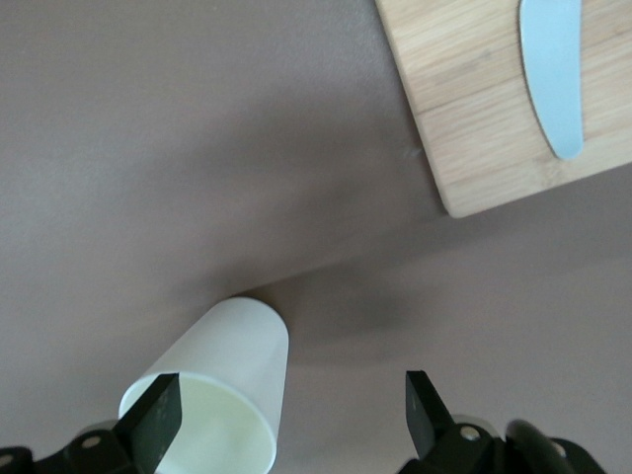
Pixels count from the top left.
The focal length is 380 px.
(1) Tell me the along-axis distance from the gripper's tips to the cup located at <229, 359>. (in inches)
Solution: 0.8 inches
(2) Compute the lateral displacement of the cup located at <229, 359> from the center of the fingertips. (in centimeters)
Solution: 3.2 centimeters to the left
